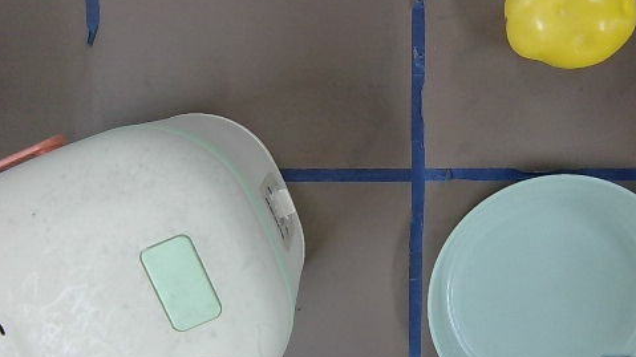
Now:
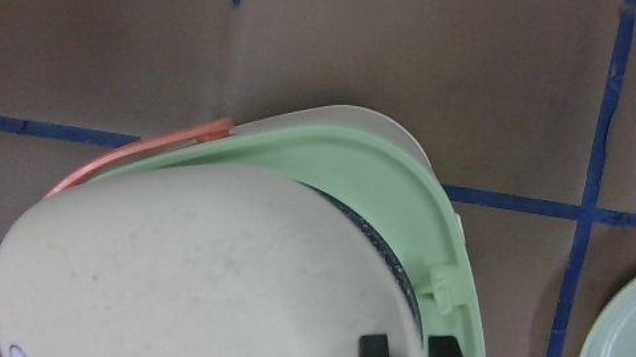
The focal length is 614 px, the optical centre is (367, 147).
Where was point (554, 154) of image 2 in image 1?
[381, 129]
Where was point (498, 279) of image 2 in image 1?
[355, 242]
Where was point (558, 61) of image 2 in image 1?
[368, 51]
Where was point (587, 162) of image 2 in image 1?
[409, 131]
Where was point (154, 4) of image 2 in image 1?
[20, 55]
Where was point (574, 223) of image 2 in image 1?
[409, 184]
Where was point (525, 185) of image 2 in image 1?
[362, 158]
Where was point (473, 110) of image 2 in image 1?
[306, 103]
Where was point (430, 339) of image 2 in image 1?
on the gripper
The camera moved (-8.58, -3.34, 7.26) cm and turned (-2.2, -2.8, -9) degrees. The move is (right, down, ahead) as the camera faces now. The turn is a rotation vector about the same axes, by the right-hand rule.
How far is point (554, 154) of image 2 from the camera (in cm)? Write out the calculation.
Same point in image 1: (381, 129)
Lens distortion: small
With the camera's turn undone = (381, 129) rotated by (2.2, 2.8, 9) degrees = (416, 110)
Parallax in x = 416 - 554 = -138 px
Pixels from centre = 416 - 367 = 49 px
Depth = (focal length · move right - pixels from centre · move ahead) / parallax = (614 · (-8.58) - 49 · 7.26) / (-138) = (-5268.12 - 355.74) / (-138) = -5623.86 / (-138) = 40.8 cm
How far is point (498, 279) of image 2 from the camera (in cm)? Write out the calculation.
Same point in image 1: (355, 242)
Lens distortion: small
With the camera's turn undone = (355, 242) rotated by (2.2, 2.8, 9) degrees = (372, 217)
Parallax in x = 372 - 498 = -126 px
Pixels from centre = 372 - 367 = 5 px
Depth = (focal length · move right - pixels from centre · move ahead) / parallax = (614 · (-8.58) - 5 · 7.26) / (-126) = (-5268.12 - 36.3) / (-126) = -5304.42 / (-126) = 42.1 cm
